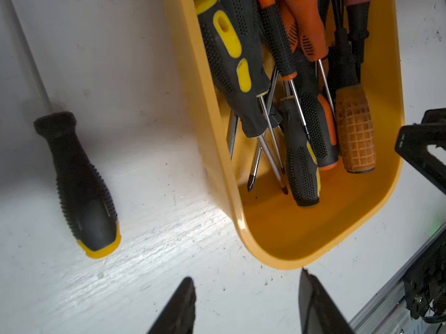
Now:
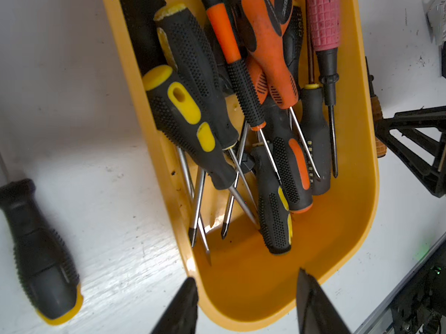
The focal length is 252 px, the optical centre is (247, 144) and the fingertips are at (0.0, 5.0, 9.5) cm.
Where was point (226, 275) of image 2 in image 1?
[258, 225]
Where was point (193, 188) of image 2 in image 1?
[225, 137]
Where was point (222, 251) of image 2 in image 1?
[250, 205]
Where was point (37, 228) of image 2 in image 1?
[79, 161]
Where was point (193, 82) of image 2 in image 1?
[235, 16]
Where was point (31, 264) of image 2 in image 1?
[74, 194]
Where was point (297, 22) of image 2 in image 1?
out of view
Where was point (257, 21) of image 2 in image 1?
out of view
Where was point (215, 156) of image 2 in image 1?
[249, 100]
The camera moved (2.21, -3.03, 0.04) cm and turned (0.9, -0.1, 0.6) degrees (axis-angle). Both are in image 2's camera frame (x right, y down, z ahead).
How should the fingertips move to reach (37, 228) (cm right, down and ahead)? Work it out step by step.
Same point in image 1: (79, 161)
Lens distortion: small
With the camera's turn undone = (79, 161) rotated by (-0.9, 0.1, -0.6) degrees = (80, 167)
Shift in y = 167 - 228 = -61 px
Pixels from centre = 167 - 144 = 23 px
Depth = (focal length × move down - pixels from centre × move ahead) / shift = (252 × (-3.03) - 23 × 0.04) / (-61) = (-763.56 - 0.92) / (-61) = -764.48 / (-61) = 12.5 cm
Right of the camera ≈ -10.4 cm
Down from the camera ≈ 3.9 cm
From the fingertips = (right, down, depth) - fingertips = (-10.4, 3.9, 12.5) - (0.0, 5.0, 9.5) = (-10.4, -1.1, 3.0) cm
Between the fingers? no
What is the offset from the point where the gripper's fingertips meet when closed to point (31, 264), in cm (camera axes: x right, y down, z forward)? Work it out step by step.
Same point in image 1: (74, 194)
Lens distortion: small
With the camera's turn undone = (74, 194) rotated by (-0.9, 0.1, -0.6) degrees = (75, 200)
Shift in y = 200 - 264 = -64 px
Pixels from centre = 200 - 144 = 56 px
Depth = (focal length × move down - pixels from centre × move ahead) / shift = (252 × (-3.03) - 56 × 0.04) / (-64) = (-763.56 - 2.24) / (-64) = -765.8 / (-64) = 12.0 cm
Right of the camera ≈ -10.3 cm
Down from the camera ≈ 5.4 cm
From the fingertips = (right, down, depth) - fingertips = (-10.3, 5.4, 12.0) - (0.0, 5.0, 9.5) = (-10.3, 0.4, 2.5) cm
Between the fingers? no
